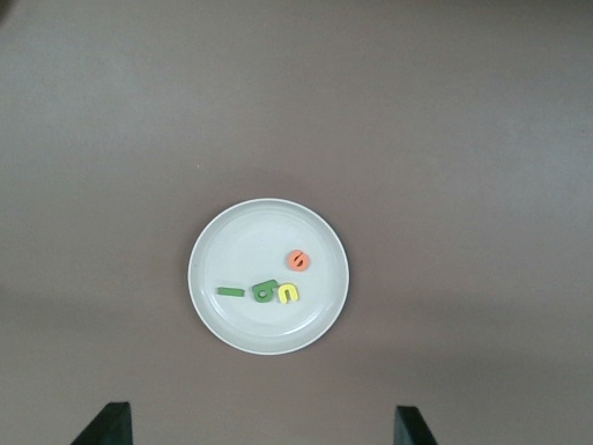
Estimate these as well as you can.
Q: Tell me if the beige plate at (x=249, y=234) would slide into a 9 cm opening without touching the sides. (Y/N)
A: N.
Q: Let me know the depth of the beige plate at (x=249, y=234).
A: 56 cm.
